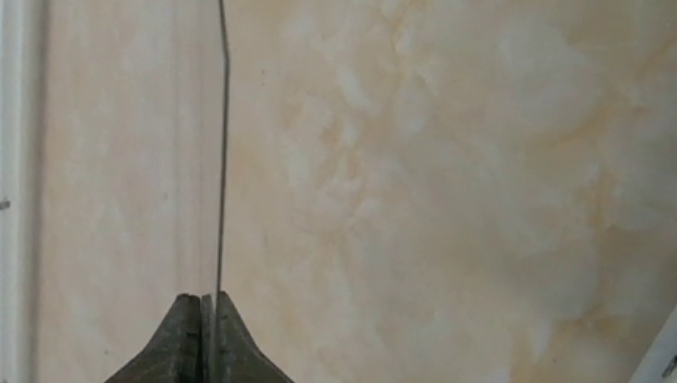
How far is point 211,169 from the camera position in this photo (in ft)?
0.835

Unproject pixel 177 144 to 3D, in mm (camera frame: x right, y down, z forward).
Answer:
(-66, -19, 269)

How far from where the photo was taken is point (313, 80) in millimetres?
215

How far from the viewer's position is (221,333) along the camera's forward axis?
0.114 meters

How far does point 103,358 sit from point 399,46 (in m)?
0.257

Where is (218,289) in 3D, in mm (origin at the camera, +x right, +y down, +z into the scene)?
(-48, 39, 260)

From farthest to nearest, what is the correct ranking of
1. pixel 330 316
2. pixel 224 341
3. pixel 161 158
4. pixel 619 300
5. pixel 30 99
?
pixel 30 99 > pixel 161 158 > pixel 330 316 > pixel 619 300 > pixel 224 341

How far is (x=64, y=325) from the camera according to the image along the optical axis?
15.16 inches

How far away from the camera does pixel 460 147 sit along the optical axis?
18.4 cm

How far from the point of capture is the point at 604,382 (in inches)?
6.64

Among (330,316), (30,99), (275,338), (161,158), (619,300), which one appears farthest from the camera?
(30,99)

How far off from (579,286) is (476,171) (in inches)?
1.46

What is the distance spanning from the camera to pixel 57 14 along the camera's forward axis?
1.063ft

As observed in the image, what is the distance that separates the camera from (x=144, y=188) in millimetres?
295

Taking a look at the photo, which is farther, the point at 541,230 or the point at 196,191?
the point at 196,191

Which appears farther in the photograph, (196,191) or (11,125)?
(11,125)

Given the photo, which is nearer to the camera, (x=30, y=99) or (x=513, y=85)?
(x=513, y=85)

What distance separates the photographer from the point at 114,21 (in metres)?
0.288

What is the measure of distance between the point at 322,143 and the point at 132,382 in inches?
5.35

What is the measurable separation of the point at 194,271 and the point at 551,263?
15.3 centimetres

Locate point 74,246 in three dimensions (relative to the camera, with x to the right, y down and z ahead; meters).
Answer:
(-0.147, 0.030, 0.357)

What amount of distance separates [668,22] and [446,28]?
5.1 cm
